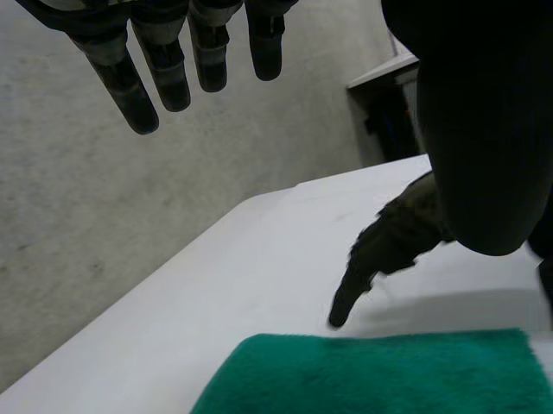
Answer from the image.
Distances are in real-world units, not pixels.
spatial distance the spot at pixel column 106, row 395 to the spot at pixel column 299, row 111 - 1093 mm
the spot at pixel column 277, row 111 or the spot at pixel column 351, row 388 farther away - The spot at pixel column 277, row 111
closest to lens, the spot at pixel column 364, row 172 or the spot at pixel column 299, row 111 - The spot at pixel column 364, row 172
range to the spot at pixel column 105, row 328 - 538 mm
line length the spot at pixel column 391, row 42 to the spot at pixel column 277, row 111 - 1623 mm
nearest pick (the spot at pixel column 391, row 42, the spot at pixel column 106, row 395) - The spot at pixel column 106, row 395
